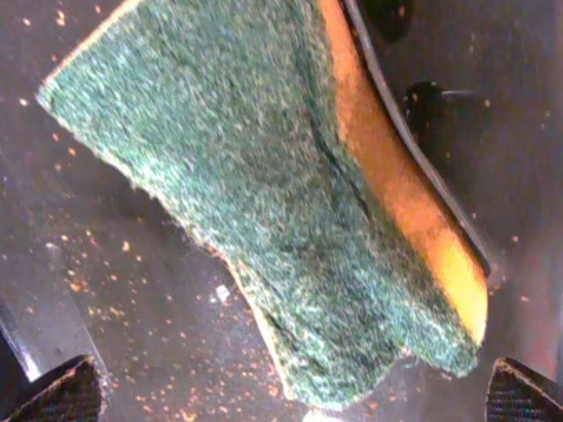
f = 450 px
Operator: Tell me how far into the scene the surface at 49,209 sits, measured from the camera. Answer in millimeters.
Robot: 117 millimeters
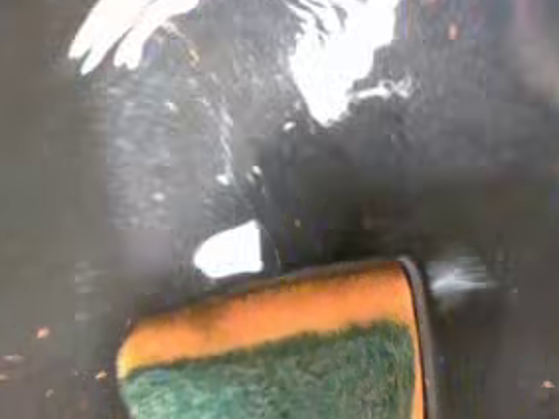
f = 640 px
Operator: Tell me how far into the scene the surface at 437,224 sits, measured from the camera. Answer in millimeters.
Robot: 126 millimeters
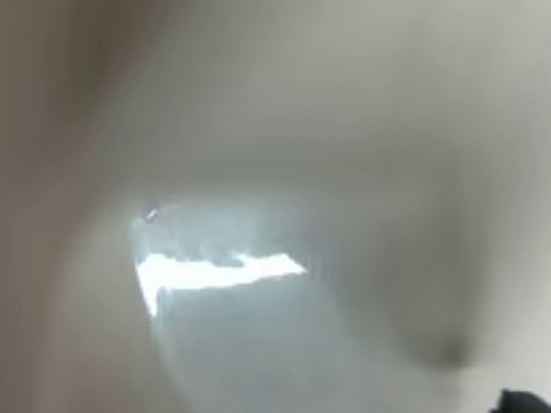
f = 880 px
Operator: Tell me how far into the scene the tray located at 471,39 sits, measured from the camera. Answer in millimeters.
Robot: 89 millimeters
